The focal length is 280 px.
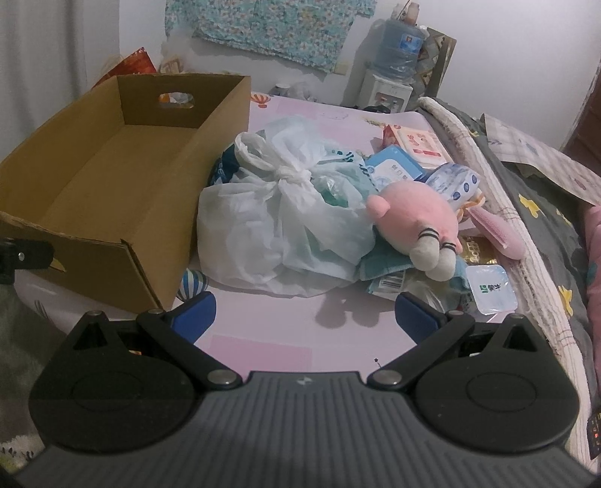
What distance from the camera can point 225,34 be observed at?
4.771 feet

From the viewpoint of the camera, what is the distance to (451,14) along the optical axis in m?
1.246

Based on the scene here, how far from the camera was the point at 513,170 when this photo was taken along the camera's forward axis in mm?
557

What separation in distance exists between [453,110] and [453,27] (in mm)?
1296

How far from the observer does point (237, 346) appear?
24.3cm

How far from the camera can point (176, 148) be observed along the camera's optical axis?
426 mm

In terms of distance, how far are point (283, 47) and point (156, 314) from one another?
192.6cm

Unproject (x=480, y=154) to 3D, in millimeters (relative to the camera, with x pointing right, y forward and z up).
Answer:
(379, 506, 163)

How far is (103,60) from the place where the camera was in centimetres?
101.8

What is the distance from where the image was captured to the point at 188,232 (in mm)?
277

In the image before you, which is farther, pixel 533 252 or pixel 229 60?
pixel 229 60

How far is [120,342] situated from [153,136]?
19.19 inches

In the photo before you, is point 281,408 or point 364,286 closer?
point 281,408

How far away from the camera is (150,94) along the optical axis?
0.431 m

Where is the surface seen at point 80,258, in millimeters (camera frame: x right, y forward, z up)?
(-181, 173, -23)

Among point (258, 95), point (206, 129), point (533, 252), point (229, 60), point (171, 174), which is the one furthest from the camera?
point (229, 60)

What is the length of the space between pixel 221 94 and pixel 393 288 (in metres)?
0.409

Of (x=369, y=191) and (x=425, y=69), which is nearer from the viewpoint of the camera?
(x=369, y=191)

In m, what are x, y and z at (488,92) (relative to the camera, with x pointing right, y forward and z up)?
(1.408, 1.624, 1.057)

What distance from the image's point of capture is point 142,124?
1.541ft

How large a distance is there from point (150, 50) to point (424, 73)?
1782 mm

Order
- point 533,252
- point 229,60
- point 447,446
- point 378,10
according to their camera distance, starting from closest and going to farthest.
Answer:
point 447,446 → point 533,252 → point 378,10 → point 229,60

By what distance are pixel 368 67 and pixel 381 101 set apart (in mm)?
294
